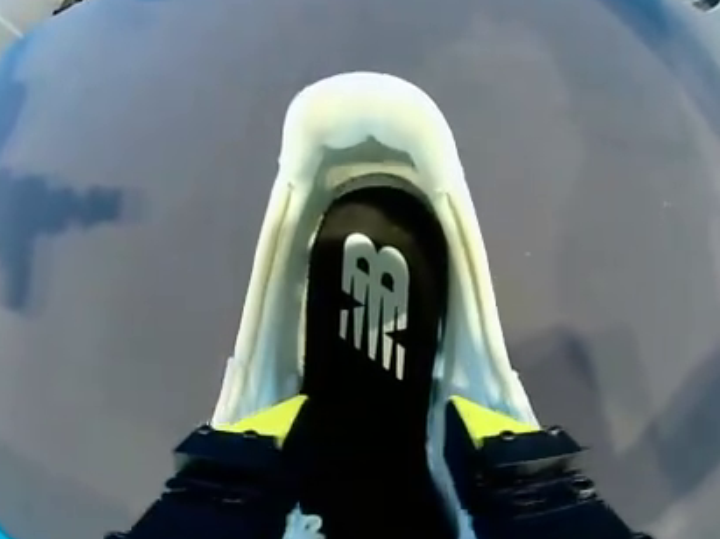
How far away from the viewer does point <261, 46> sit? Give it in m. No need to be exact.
0.22

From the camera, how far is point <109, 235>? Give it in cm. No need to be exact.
21

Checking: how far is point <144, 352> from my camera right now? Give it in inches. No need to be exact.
8

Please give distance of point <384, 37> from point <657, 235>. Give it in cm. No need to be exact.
23

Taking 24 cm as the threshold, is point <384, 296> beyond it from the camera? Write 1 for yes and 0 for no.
0

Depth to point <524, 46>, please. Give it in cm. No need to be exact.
21

